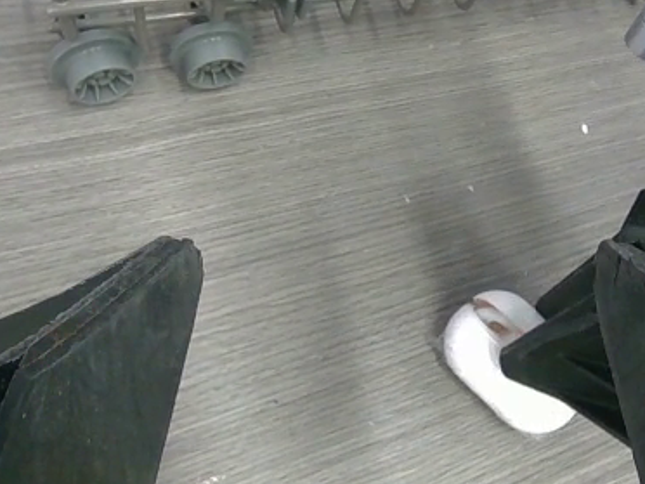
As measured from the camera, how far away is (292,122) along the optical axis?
0.318 meters

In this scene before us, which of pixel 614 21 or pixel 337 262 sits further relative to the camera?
pixel 614 21

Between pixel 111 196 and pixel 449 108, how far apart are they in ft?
0.538

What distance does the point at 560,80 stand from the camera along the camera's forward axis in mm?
355

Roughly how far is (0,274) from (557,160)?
25.9 centimetres

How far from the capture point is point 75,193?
0.292m

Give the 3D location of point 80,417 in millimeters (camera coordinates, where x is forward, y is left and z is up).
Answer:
(104, 34, -25)

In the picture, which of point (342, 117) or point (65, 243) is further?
point (342, 117)

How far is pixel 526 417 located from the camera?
0.293 meters

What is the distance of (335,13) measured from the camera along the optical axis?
1.097 ft

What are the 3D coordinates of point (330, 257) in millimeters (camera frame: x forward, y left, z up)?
(308, -4, -7)

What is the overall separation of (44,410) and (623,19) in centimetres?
38.4

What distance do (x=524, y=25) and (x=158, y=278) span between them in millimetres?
294

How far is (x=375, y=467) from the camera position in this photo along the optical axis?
293 mm

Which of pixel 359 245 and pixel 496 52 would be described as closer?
pixel 359 245

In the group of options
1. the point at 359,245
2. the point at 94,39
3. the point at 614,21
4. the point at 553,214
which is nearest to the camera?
the point at 94,39

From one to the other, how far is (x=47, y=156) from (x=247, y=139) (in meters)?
0.081

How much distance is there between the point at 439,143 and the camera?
1.087 feet

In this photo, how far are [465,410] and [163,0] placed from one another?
209 millimetres

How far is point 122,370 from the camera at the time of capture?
117mm

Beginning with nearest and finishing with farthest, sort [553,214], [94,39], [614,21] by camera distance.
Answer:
[94,39] → [553,214] → [614,21]

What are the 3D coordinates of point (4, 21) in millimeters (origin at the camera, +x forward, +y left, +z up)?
(301, 135, 94)

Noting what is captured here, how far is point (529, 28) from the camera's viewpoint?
35.8cm
